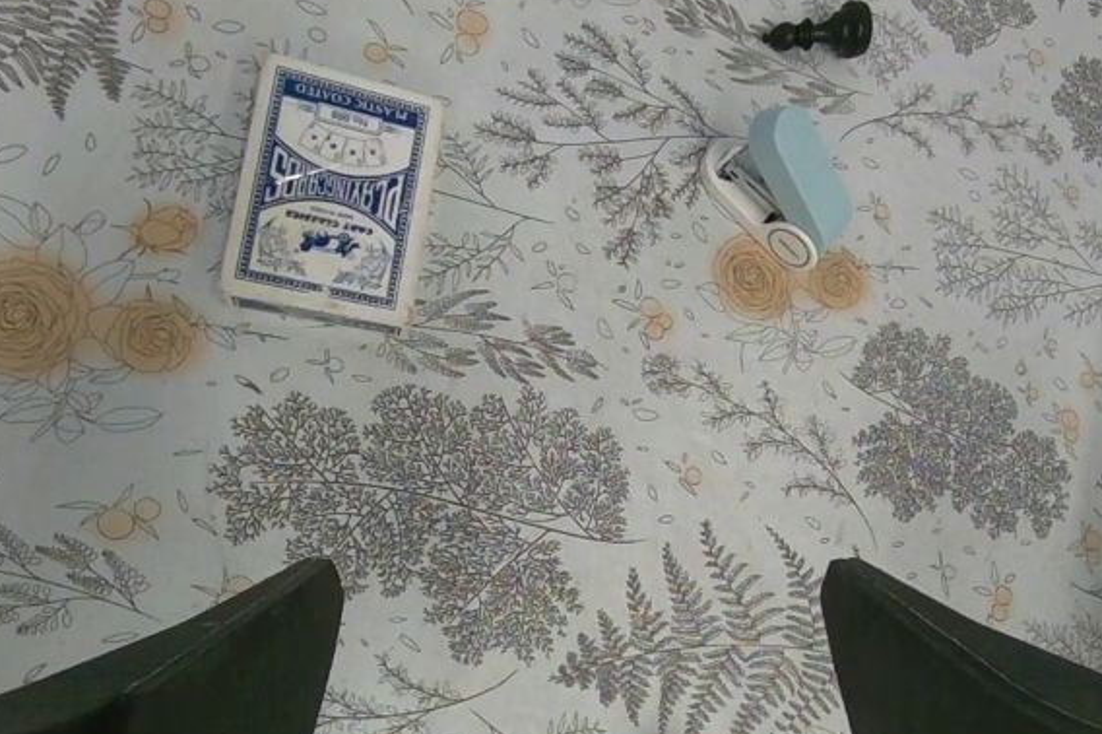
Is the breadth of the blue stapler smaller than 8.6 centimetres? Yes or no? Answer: yes
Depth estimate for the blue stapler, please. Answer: approximately 33.2 centimetres
